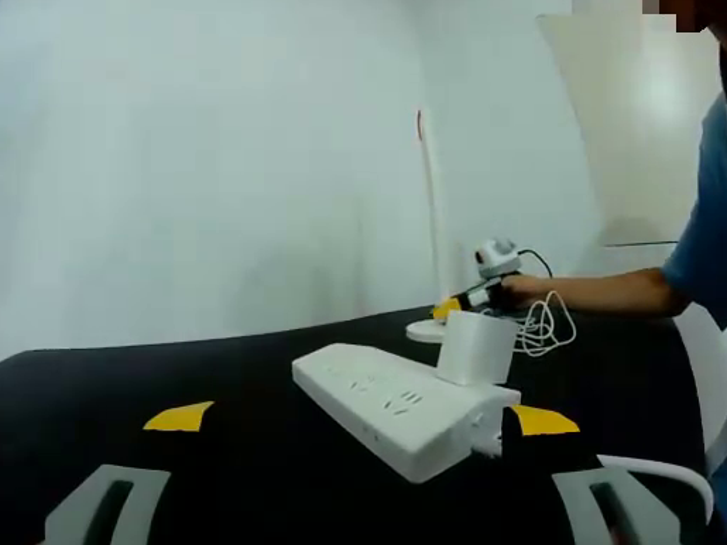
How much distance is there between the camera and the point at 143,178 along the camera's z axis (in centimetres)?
46.1

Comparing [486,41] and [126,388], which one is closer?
[126,388]

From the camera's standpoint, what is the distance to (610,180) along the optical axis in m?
0.518

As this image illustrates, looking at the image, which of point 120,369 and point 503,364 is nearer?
point 503,364

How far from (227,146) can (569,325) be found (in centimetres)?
76.8

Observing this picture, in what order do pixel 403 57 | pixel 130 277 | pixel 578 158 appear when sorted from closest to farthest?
pixel 130 277, pixel 578 158, pixel 403 57

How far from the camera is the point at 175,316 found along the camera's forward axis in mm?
505

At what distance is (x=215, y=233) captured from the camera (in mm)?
557

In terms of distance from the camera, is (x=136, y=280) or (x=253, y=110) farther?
(x=253, y=110)

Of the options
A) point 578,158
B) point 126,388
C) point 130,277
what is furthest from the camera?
point 578,158

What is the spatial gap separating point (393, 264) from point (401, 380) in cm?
62.8

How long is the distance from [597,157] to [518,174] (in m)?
0.246

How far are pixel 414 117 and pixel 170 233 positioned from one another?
2.697 ft

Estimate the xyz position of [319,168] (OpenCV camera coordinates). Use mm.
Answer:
(-108, -255, 701)

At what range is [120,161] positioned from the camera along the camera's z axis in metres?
0.427

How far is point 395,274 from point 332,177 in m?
0.319

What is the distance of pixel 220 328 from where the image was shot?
560 mm

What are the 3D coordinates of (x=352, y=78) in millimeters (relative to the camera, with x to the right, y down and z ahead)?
(-34, -582, 762)

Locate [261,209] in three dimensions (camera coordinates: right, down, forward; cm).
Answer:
(-22.2, -13.7, 61.7)

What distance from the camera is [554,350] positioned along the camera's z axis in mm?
325

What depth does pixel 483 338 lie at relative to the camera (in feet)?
0.646

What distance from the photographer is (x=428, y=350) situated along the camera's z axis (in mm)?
406

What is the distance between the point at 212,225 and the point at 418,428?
1.836 ft
